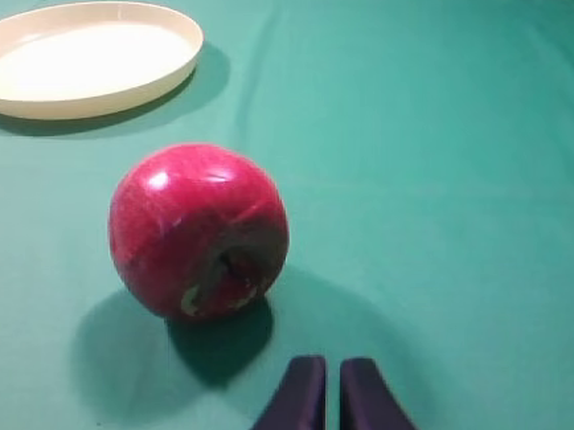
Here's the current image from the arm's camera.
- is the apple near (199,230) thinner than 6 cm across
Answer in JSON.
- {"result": false}
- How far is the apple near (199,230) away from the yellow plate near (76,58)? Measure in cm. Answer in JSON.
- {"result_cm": 34.2}
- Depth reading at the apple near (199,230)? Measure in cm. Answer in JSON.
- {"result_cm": 26.1}
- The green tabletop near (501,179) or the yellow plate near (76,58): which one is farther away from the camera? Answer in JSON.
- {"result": "yellow plate"}
